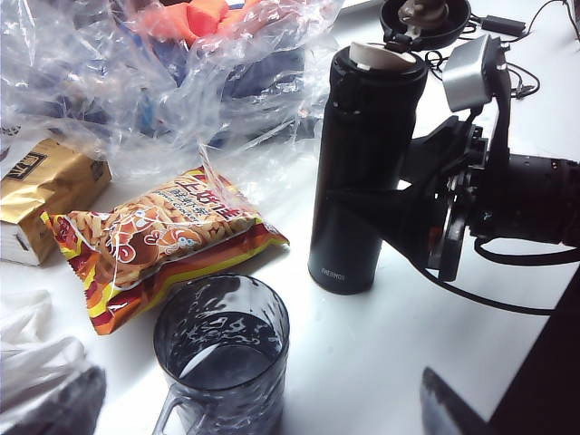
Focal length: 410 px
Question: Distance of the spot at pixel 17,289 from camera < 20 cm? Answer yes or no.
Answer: no

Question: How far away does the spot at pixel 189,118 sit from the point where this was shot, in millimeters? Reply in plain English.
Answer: Seen from the camera, the spot at pixel 189,118 lies at a depth of 428 mm.

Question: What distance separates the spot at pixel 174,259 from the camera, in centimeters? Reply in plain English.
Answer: Measured from the camera, the spot at pixel 174,259 is 32.4 cm away.

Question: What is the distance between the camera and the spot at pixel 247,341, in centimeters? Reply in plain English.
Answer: The z-distance from the camera to the spot at pixel 247,341 is 29.7 cm.

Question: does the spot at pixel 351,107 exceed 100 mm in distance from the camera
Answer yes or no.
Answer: yes

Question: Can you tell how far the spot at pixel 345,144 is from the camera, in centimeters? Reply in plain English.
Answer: The z-distance from the camera to the spot at pixel 345,144 is 27.0 cm.

